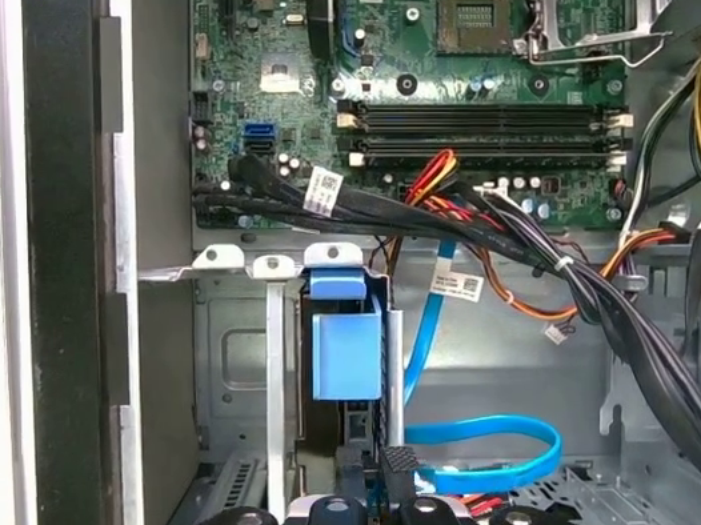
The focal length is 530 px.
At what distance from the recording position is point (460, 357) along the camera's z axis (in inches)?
12.56

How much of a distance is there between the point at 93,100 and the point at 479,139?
0.689ft

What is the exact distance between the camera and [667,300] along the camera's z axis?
0.256 metres

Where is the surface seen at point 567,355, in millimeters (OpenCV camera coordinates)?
(131, 56, 321)

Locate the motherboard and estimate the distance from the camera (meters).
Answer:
[448,63], 0.298 meters

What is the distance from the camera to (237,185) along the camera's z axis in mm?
288

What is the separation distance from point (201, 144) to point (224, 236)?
53 millimetres

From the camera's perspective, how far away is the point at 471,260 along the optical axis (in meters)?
0.283

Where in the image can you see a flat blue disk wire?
(543, 460)

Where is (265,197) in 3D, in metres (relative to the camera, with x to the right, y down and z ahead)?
(-0.039, -0.029, 0.241)

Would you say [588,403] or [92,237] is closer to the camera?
[92,237]

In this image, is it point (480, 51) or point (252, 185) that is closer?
point (252, 185)

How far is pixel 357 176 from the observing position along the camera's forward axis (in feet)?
0.974

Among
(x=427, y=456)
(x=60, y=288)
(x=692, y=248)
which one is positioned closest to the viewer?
(x=60, y=288)

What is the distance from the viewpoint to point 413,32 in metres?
0.297

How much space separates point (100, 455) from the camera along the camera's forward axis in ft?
0.461

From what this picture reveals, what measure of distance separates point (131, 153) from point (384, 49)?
0.192 metres

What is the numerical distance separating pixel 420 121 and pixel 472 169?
0.128 ft

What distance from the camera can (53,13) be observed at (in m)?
0.137
